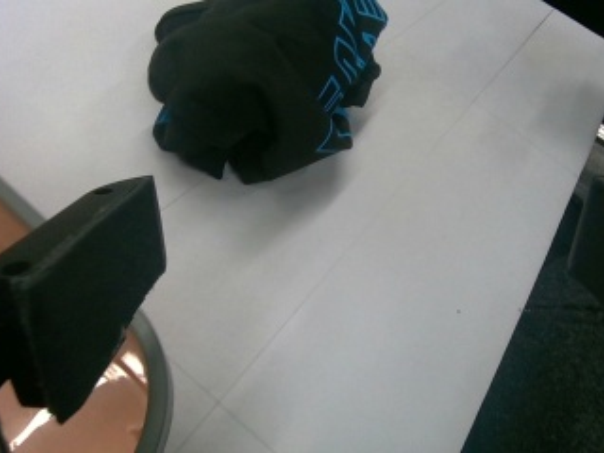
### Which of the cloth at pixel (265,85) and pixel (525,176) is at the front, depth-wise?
cloth at pixel (265,85)

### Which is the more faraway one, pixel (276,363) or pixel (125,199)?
pixel (276,363)

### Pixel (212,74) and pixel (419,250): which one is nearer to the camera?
pixel (212,74)

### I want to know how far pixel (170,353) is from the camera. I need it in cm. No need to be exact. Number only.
20

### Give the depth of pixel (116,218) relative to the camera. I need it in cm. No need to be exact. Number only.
8

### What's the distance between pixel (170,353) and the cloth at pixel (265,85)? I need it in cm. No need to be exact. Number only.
13

